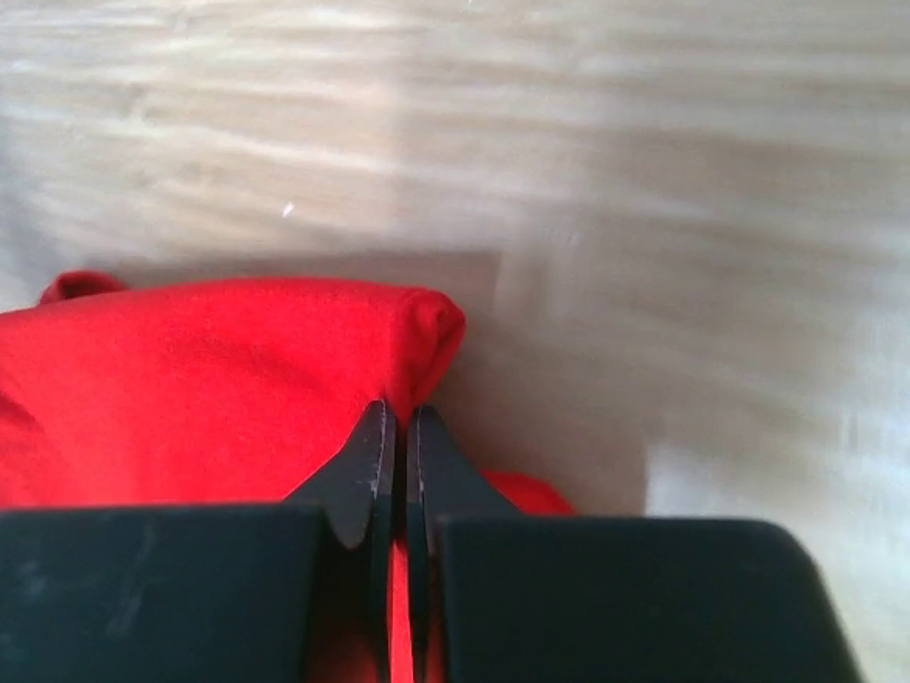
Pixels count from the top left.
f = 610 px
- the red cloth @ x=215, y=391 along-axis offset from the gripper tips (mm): 26
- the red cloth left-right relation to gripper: left
